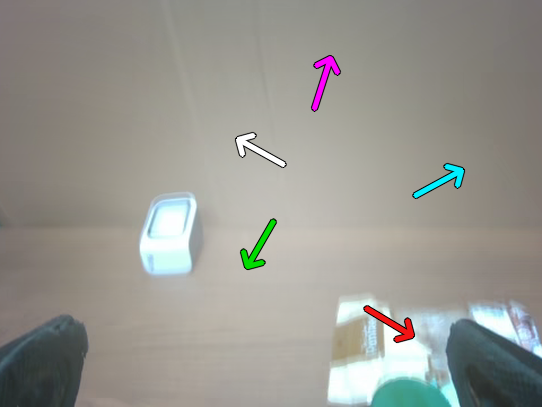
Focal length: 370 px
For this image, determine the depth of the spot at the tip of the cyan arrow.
The spot at the tip of the cyan arrow is at a depth of 57.5 cm.
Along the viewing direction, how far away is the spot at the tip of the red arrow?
Looking through the camera, the spot at the tip of the red arrow is about 40.7 cm away.
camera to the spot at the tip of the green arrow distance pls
The depth of the spot at the tip of the green arrow is 62.6 cm.
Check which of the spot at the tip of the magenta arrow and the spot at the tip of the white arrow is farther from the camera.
In terms of distance to the camera, between the spot at the tip of the magenta arrow and the spot at the tip of the white arrow the larger belongs to the spot at the tip of the white arrow.
